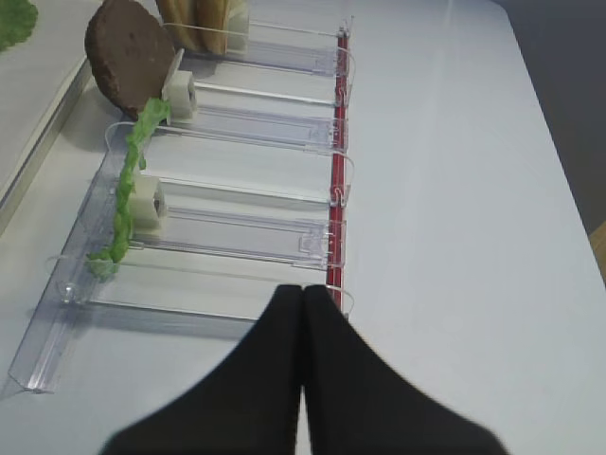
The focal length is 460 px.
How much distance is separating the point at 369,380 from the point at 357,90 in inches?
16.04

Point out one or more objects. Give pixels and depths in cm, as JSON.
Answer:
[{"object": "red strip", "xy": [333, 190], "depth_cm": 37.3}]

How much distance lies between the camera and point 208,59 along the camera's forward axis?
453 mm

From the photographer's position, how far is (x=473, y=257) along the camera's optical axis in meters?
0.349

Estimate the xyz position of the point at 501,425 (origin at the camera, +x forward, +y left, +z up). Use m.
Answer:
(0.279, -0.117, -0.127)

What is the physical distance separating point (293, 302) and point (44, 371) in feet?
0.756

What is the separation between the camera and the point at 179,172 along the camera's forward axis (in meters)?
0.366

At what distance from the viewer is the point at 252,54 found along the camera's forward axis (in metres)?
0.466

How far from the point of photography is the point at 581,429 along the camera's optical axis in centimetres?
28.3

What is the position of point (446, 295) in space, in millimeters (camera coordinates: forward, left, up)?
(327, -99, -58)

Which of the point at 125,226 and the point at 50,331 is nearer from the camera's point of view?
the point at 125,226

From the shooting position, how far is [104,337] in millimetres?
283

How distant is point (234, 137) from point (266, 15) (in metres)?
0.190

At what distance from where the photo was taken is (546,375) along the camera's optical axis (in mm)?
300

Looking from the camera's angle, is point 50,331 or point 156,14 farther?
point 156,14

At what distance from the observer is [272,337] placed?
0.290ft

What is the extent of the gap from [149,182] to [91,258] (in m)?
0.072

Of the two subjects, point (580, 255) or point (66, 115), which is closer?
point (580, 255)
